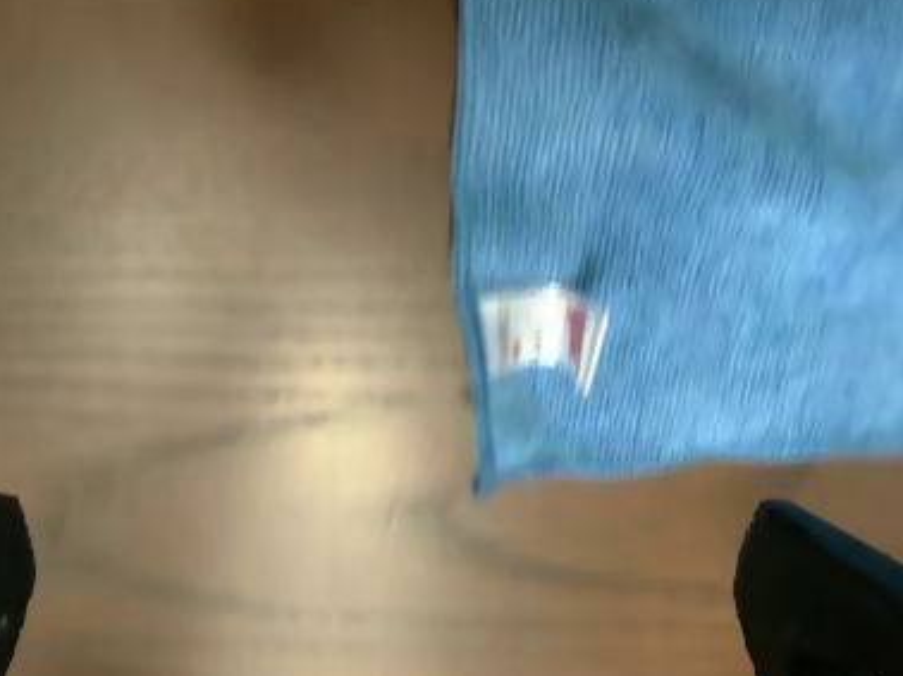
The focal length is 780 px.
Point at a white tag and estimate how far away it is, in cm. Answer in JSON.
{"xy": [536, 338], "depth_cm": 20.2}
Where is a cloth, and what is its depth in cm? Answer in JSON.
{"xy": [801, 142], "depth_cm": 18.5}
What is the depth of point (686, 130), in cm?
18.2
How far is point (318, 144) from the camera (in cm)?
18.0
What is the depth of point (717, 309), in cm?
20.1
